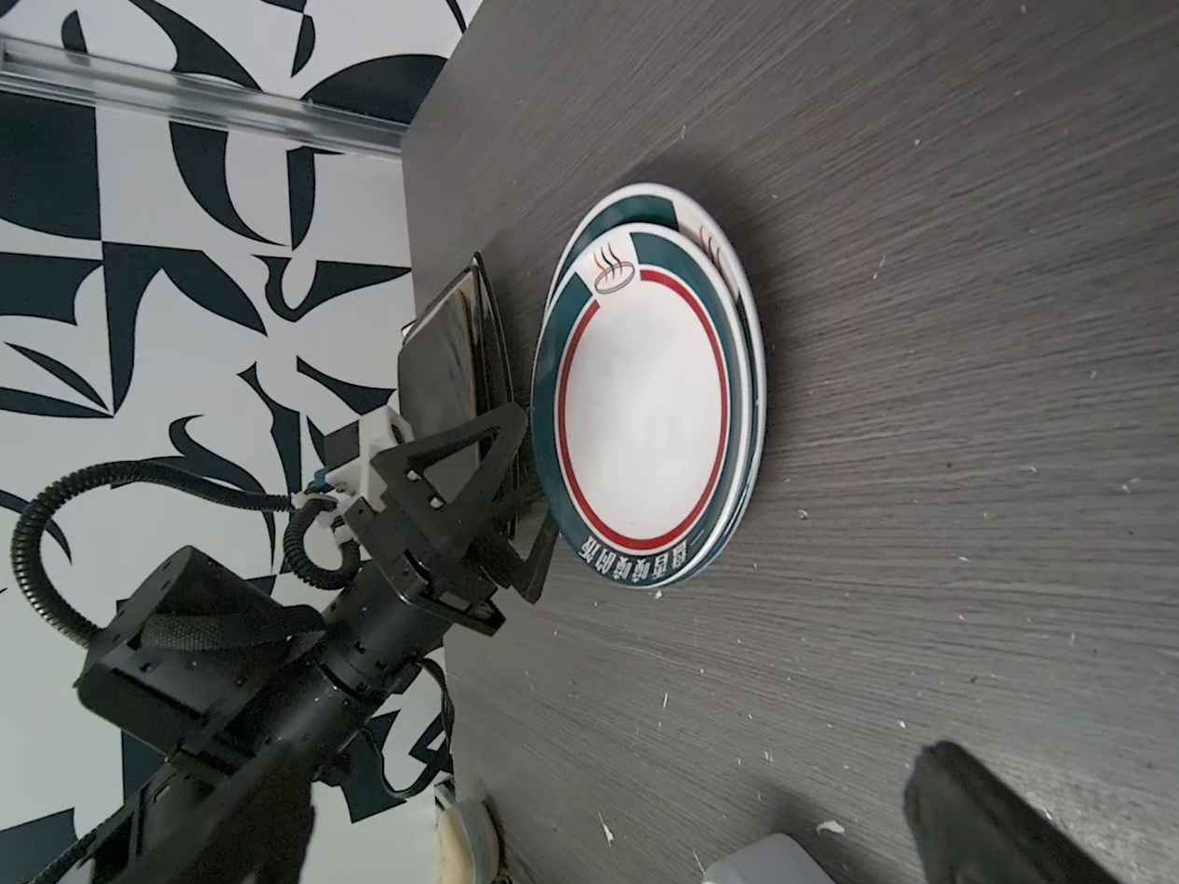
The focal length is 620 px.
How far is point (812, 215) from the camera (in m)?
0.27
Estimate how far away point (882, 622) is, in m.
0.25
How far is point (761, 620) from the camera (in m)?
0.30
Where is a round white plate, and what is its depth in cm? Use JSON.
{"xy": [640, 376], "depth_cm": 36.4}
